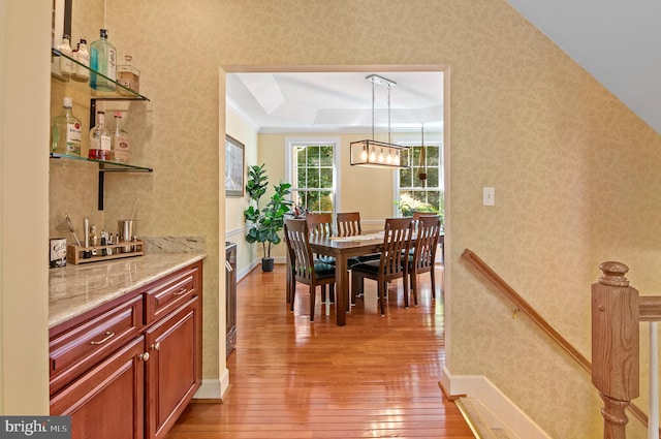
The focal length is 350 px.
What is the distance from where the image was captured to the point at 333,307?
395 cm

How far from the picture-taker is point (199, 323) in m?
2.13

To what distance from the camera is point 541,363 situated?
2195mm

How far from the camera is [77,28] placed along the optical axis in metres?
1.90

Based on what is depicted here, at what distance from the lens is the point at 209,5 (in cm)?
212

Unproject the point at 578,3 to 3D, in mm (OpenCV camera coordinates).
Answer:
(1400, -1216, 1945)

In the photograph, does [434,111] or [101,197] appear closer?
[101,197]

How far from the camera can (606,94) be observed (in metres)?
2.14

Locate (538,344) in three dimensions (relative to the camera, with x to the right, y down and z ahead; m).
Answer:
(1.32, 0.79, 2.20)

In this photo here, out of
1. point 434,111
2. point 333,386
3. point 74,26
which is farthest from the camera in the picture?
point 434,111

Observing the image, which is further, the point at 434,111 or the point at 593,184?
the point at 434,111

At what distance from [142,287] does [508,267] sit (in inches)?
81.2

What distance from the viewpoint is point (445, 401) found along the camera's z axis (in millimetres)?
2154

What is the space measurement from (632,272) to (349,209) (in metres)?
4.60

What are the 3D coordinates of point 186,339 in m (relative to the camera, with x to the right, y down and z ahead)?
(-0.80, 0.67, 1.92)

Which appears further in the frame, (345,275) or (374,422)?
(345,275)

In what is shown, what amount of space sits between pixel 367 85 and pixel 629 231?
3312 millimetres

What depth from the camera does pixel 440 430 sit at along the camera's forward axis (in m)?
1.88

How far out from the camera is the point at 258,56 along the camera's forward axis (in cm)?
213

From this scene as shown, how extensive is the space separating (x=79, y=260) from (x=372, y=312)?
2791 millimetres

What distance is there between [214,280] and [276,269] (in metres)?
3.92

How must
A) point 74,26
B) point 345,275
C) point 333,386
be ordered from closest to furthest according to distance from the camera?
point 74,26 < point 333,386 < point 345,275

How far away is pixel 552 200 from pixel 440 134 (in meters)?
4.66
